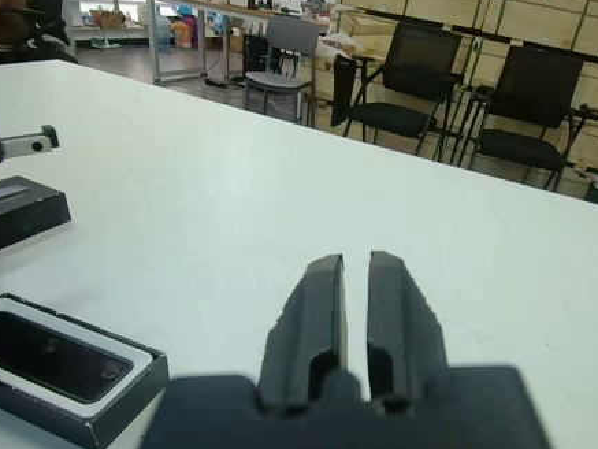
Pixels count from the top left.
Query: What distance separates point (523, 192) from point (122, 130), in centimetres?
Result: Roughly 58.1 cm.
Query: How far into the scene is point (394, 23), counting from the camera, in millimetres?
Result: Roughly 2986 mm.
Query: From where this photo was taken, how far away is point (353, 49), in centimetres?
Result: Roughly 282.8 cm.
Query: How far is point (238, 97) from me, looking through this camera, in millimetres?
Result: Roughly 3754 mm.
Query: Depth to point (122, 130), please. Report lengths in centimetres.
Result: Roughly 61.4 cm.
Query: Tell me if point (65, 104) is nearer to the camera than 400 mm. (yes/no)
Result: No.
